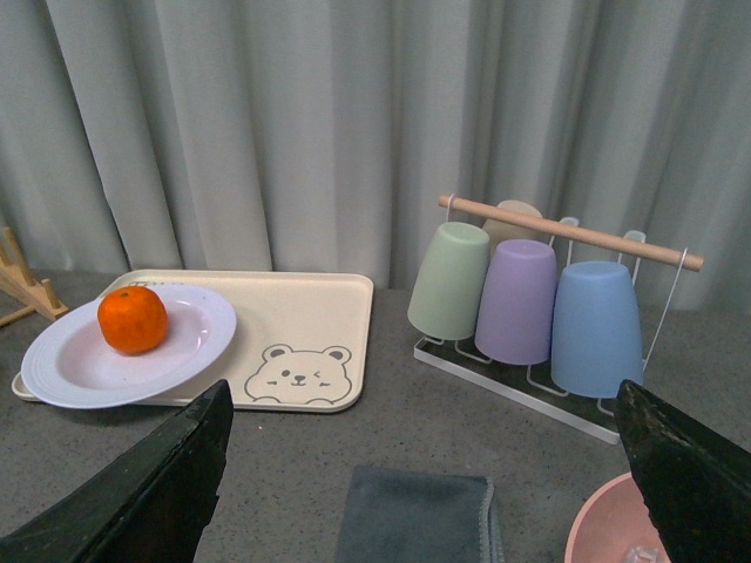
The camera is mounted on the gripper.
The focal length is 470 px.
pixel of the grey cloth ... (415, 516)
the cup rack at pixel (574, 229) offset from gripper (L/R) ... 18 cm right
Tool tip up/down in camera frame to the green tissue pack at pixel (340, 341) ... not found
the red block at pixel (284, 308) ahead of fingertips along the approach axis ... not in this picture
